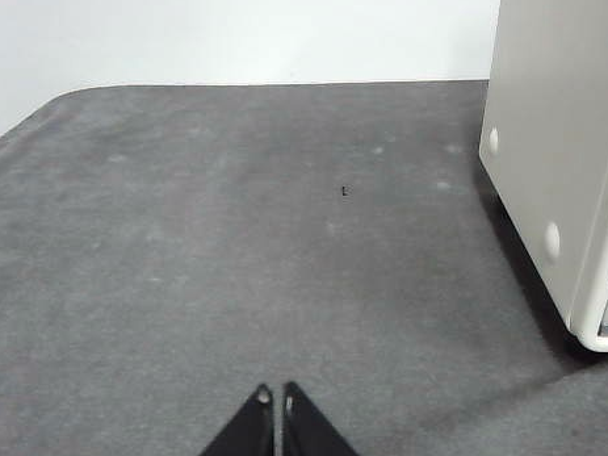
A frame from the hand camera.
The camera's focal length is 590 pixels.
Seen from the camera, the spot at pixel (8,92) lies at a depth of 72 cm.
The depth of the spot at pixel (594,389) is 28 cm.
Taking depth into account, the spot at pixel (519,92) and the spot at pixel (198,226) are 22 cm apart.
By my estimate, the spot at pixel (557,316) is 33 cm from the camera.
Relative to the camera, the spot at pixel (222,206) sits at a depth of 45 cm.
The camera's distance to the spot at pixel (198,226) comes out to 43 cm.
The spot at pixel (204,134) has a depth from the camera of 58 cm.
